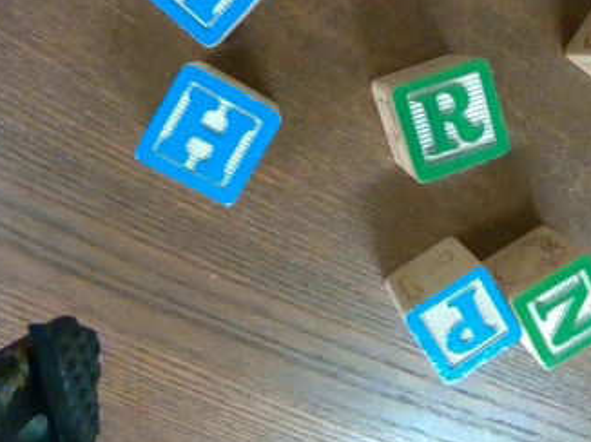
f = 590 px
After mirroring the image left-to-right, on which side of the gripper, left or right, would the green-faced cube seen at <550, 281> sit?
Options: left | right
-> left
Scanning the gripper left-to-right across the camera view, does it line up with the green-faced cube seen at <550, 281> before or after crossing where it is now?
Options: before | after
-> after
